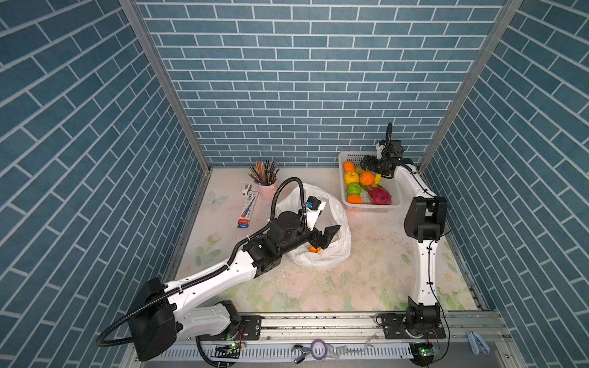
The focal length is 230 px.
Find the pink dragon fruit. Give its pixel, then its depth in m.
(378, 196), 1.022 m
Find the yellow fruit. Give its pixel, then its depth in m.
(352, 177), 1.103 m
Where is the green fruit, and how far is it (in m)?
(354, 188), 1.061 m
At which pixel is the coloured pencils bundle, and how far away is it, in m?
(260, 172), 1.030 m
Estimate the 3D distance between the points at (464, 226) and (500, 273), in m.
0.221
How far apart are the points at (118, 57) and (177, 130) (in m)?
0.354
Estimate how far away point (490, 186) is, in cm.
81.1
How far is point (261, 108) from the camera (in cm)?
100.3
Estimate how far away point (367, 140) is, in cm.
113.5
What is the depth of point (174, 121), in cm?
99.2
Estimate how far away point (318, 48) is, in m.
0.818
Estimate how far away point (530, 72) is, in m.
0.677
